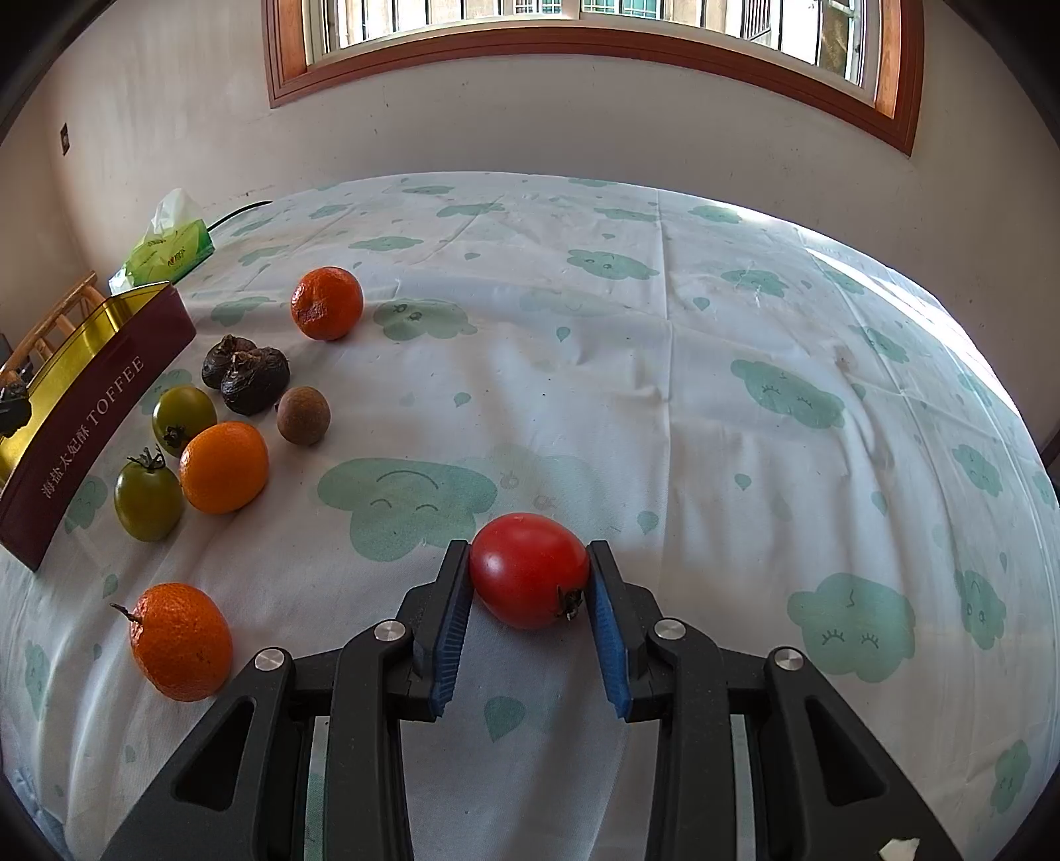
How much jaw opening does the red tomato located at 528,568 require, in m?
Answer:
approximately 0.028 m
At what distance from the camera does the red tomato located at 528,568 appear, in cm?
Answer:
approximately 10.0 cm
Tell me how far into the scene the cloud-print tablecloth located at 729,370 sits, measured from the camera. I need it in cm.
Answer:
approximately 18.9 cm
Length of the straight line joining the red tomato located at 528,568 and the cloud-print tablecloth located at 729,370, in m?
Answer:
approximately 0.154 m
